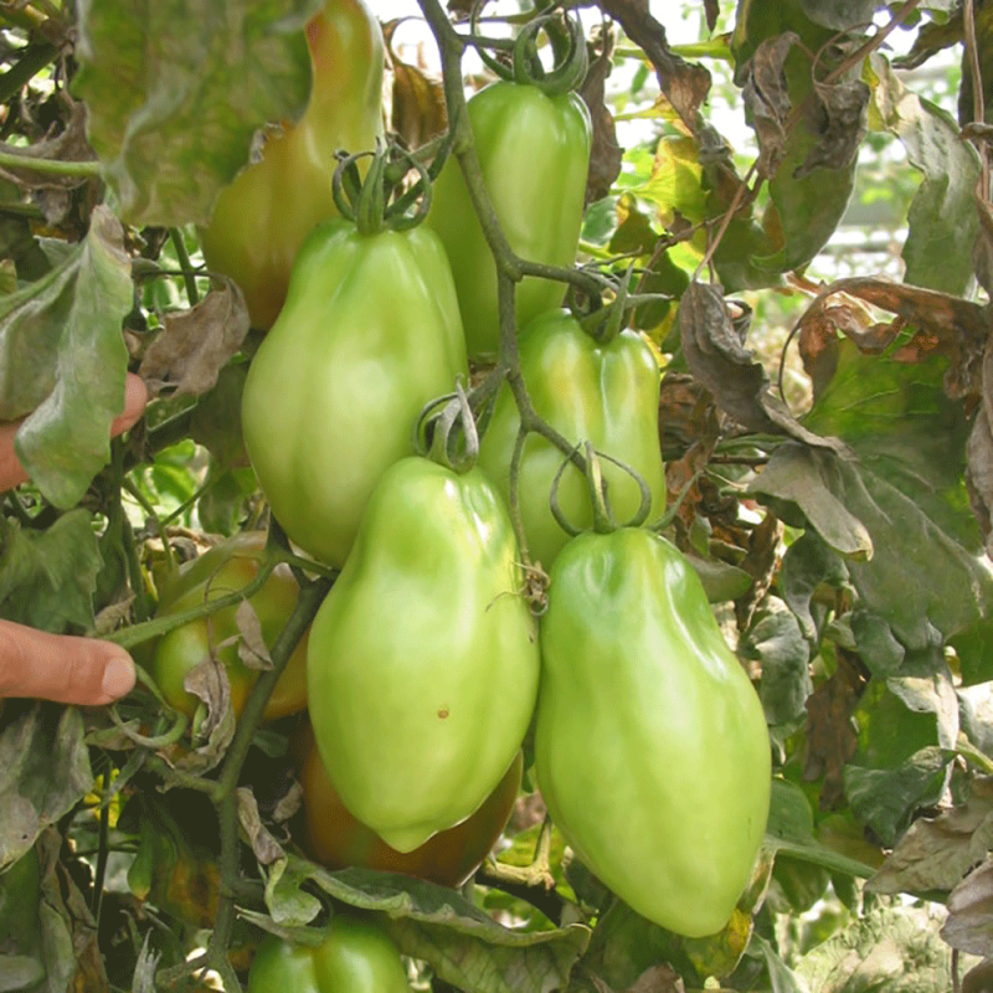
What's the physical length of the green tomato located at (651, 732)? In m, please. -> 0.093 m
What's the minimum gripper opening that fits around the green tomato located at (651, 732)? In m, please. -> 0.052 m
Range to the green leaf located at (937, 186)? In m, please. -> 0.532 m
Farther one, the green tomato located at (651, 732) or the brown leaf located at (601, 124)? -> the brown leaf
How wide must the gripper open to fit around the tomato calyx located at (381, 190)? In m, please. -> 0.024 m
